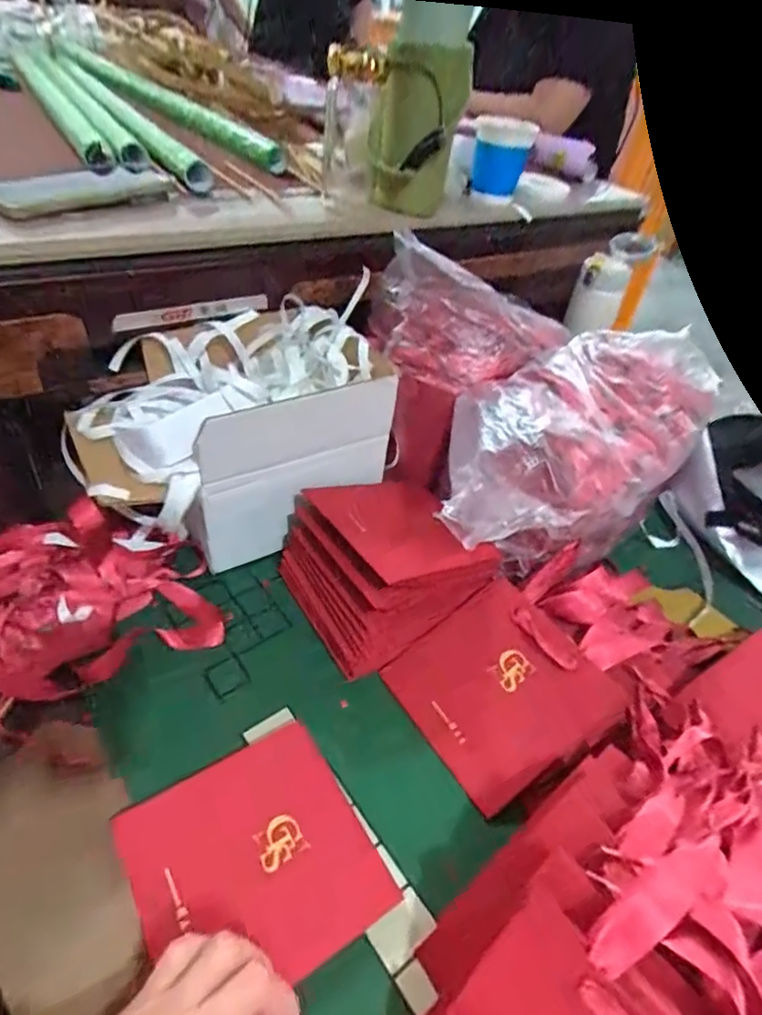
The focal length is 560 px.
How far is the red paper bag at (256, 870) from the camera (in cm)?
36.4
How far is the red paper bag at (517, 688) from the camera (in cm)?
46.0
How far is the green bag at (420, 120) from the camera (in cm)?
59.6
